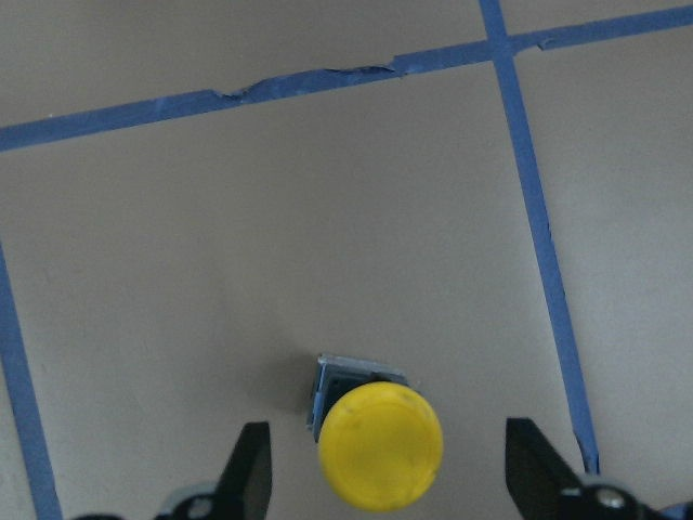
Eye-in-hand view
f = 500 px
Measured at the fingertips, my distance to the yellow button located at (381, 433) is 1.1 centimeters.
